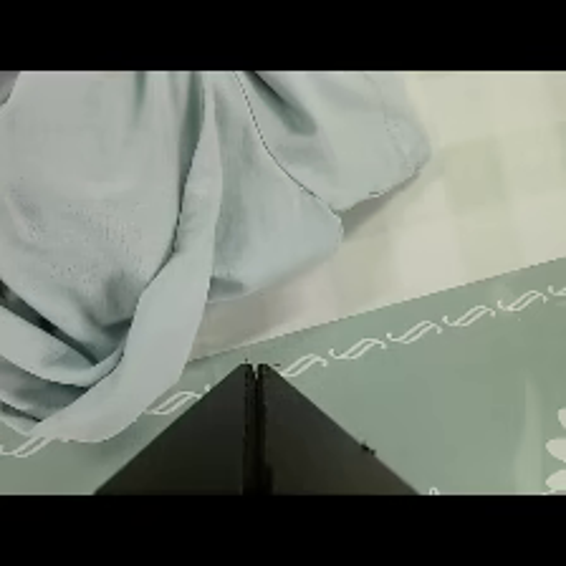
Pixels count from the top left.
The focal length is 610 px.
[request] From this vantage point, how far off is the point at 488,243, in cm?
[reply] 36.0 cm
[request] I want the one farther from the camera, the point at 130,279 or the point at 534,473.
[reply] The point at 534,473
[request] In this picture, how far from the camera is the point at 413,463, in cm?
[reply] 34.7 cm
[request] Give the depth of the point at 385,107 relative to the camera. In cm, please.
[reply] 34.6 cm
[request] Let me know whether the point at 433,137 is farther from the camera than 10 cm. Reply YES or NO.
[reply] YES
